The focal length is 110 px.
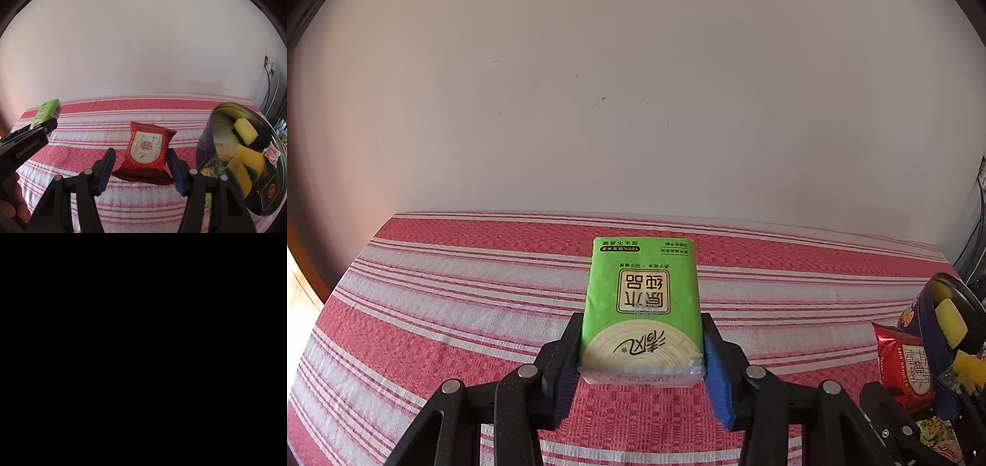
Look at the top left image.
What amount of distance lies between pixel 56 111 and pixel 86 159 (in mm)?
101

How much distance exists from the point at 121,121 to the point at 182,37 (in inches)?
11.37

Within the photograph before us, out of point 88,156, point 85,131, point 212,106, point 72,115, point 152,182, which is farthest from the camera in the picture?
point 212,106

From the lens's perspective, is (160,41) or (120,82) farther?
(120,82)

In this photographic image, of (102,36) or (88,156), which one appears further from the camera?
(102,36)

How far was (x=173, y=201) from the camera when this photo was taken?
119mm

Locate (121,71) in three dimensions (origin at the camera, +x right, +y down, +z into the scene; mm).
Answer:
(-55, -147, 296)

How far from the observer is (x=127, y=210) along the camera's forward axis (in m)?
0.113

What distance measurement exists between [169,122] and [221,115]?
0.136 metres

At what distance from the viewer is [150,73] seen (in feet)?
1.008

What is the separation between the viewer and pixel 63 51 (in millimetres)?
222

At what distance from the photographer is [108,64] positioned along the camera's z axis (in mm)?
277

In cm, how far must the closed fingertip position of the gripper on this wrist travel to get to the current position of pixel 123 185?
6.3

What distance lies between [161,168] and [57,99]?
0.199 m

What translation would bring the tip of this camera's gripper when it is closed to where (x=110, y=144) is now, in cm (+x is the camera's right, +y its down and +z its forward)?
(-5.7, 0.6, 7.1)

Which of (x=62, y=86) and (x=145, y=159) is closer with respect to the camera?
(x=145, y=159)

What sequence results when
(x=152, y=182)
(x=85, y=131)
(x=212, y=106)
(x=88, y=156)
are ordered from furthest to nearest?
(x=212, y=106) > (x=85, y=131) > (x=88, y=156) > (x=152, y=182)

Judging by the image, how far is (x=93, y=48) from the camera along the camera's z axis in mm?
239

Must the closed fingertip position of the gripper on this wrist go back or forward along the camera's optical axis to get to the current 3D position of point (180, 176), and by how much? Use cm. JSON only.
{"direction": "back", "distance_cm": 5.6}

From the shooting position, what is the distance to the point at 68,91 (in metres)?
0.316

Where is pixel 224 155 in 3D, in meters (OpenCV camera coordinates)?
(0.141, 0.057, 0.140)

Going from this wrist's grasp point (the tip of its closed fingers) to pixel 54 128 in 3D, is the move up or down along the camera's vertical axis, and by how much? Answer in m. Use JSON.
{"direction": "up", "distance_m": 0.026}

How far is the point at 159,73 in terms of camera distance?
30.7cm

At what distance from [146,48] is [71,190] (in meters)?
0.327

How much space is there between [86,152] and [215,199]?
0.207m

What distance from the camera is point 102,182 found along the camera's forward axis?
0.240 ft

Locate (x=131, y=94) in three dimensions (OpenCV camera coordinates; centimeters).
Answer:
(-2.9, -8.8, 34.1)
